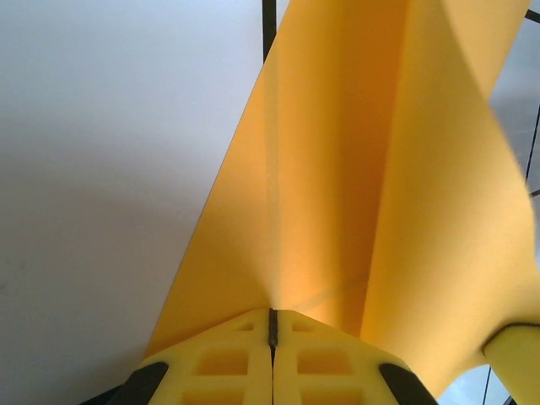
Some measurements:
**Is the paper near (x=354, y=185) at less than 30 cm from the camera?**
Yes

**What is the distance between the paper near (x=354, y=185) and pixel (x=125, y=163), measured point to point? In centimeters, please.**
approx 6.8 cm

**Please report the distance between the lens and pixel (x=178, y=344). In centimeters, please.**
The camera is 7.1 cm from pixel (x=178, y=344).

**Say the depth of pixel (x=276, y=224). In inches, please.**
I'd estimate 3.5 in.

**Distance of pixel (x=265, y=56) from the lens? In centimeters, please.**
It's 7.7 cm away.

